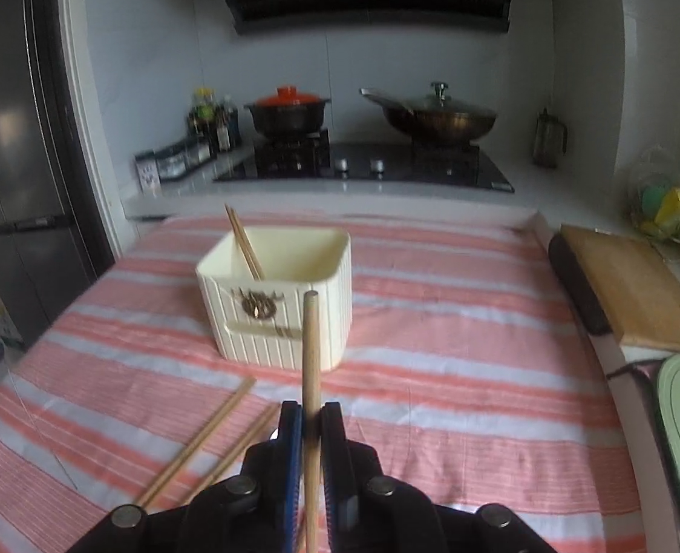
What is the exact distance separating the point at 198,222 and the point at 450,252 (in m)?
0.550

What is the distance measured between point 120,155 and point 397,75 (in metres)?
0.893

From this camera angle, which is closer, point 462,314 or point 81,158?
point 462,314

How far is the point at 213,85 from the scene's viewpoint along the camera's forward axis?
120.9 centimetres

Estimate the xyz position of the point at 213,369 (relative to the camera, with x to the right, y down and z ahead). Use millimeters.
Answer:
(-154, 112, 427)

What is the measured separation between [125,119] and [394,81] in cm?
84.6

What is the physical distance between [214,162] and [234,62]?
418 millimetres

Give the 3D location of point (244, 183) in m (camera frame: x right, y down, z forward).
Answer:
(-0.231, -0.234, 0.882)

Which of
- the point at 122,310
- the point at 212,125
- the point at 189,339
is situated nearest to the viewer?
the point at 189,339

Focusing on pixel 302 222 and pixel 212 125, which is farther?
pixel 212 125

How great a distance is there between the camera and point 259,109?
3.090ft

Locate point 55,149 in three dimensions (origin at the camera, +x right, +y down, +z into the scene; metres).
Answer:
(-0.740, -0.364, 0.734)

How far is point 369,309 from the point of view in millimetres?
515

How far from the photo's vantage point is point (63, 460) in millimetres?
295

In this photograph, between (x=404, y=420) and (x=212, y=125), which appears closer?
(x=404, y=420)

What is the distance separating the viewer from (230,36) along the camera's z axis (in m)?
1.102

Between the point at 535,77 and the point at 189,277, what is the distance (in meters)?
1.219

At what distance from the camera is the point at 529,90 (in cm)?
103.5

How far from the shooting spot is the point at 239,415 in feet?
1.204

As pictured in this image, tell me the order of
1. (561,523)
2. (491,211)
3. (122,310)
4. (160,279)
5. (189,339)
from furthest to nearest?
(491,211) > (160,279) > (122,310) > (189,339) > (561,523)

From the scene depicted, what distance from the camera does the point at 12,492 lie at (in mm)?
240

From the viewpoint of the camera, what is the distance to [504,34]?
95.7cm

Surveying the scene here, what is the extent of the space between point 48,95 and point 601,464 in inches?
49.68
